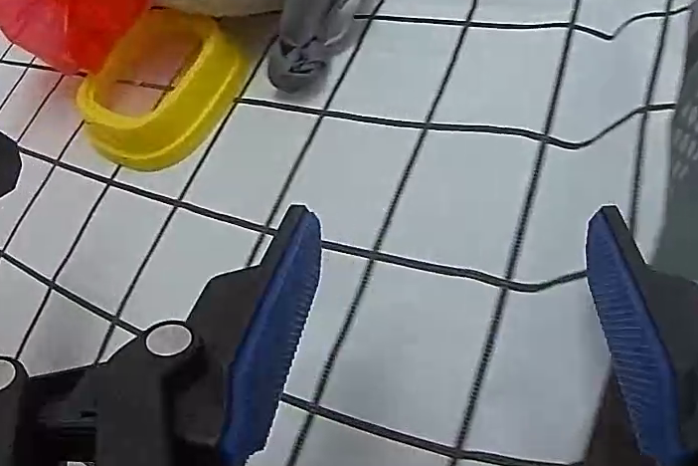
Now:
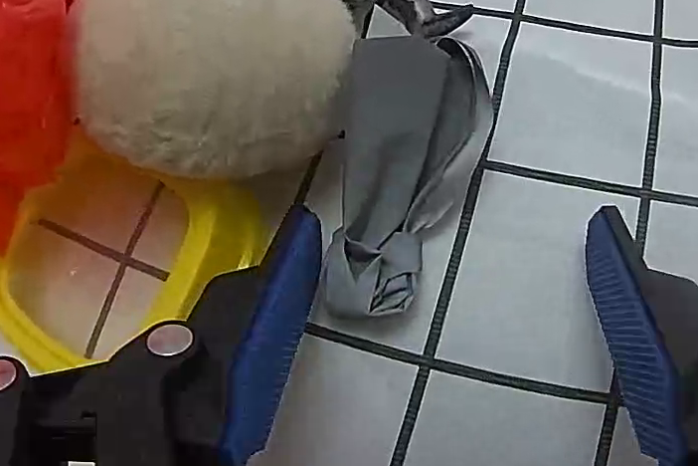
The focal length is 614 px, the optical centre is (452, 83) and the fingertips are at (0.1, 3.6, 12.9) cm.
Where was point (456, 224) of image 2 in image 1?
[352, 48]
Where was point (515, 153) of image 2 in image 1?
[393, 10]
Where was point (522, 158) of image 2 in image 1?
[396, 12]
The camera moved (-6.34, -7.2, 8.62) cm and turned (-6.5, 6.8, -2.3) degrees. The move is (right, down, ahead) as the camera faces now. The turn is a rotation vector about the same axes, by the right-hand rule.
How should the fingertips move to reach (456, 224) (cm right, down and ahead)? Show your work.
Same point in image 1: (352, 48)
Lens distortion: small
With the camera's turn undone = (352, 48) rotated by (6.5, -6.8, 2.3) degrees = (276, -30)
Disparity in y = -30 - 224 = -254 px
Pixels from centre = -30 - 83 = -113 px
Depth = (focal length * move down - pixels from centre * move ahead) / disparity = (614 * (-7.2) - (-113) * 8.62) / (-254) = (-4420.8 - (-974.06)) / (-254) = -3446.74 / (-254) = 13.6 cm
Right of the camera = (x - centre x) * depth / focal length = (456 - 452) * 13.6 / 614 = 0.1 cm
Down from the camera = (y - centre y) * depth / focal length = (224 - 83) * 13.6 / 614 = 3.1 cm
From the fingertips = (right, down, depth) - fingertips = (0.1, 3.1, 13.6) - (0.1, 3.6, 12.9) = (0.0, -0.5, 0.7) cm
Between the fingers? maybe
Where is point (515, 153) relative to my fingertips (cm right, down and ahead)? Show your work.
Same point in image 1: (393, 10)
Lens distortion: small
With the camera's turn undone = (393, 10) rotated by (6.5, -6.8, 2.3) degrees = (321, -68)
Disparity in y = -68 - 153 = -221 px
Pixels from centre = -68 - 83 = -151 px
Depth = (focal length * move down - pixels from centre * move ahead) / disparity = (614 * (-7.2) - (-151) * 8.62) / (-221) = (-4420.8 - (-1301.62)) / (-221) = -3119.18 / (-221) = 14.1 cm
Right of the camera = (x - centre x) * depth / focal length = (515 - 452) * 14.1 / 614 = 1.4 cm
Down from the camera = (y - centre y) * depth / focal length = (153 - 83) * 14.1 / 614 = 1.6 cm
From the fingertips = (right, down, depth) - fingertips = (1.4, 1.6, 14.1) - (0.1, 3.6, 12.9) = (1.3, -2.0, 1.2) cm
Between the fingers? no
